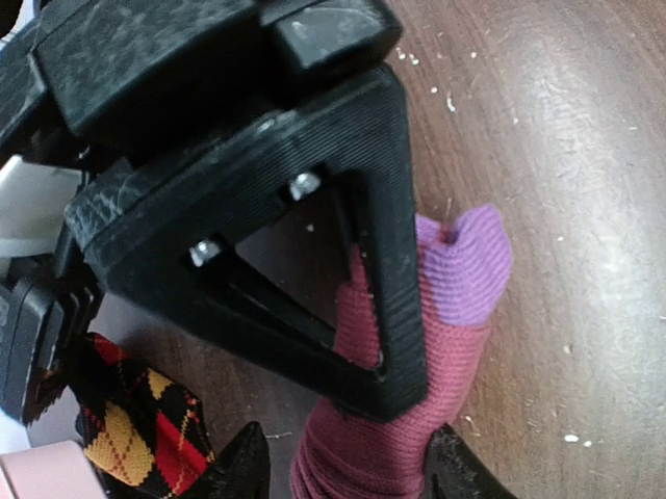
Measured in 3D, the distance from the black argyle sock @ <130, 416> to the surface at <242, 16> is 158 mm.
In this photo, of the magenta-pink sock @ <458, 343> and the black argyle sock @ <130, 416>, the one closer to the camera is the magenta-pink sock.
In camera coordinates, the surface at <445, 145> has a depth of 113 mm.
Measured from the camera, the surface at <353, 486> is 90 mm away.
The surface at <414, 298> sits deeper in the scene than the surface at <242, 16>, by 42 mm.
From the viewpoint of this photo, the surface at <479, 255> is 79 mm away.
